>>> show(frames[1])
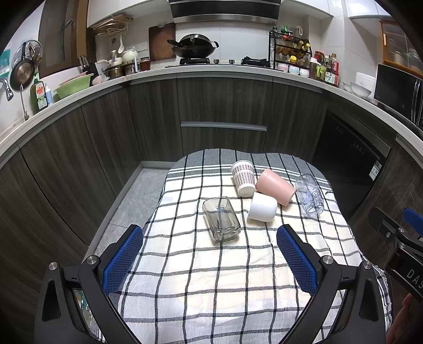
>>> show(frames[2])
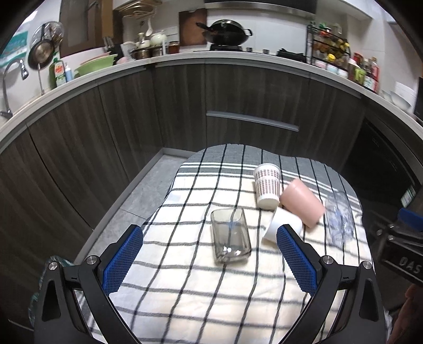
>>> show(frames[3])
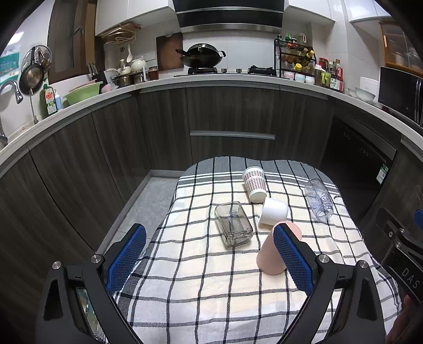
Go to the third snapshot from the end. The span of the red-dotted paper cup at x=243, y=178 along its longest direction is 113 mm.
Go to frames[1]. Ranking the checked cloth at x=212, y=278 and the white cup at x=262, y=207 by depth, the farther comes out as the white cup.
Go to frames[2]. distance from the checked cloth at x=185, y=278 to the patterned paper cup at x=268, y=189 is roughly 251 mm
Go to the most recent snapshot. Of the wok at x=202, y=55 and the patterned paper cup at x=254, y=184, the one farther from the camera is the wok.
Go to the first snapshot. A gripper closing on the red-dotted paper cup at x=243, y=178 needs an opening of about 62 mm.
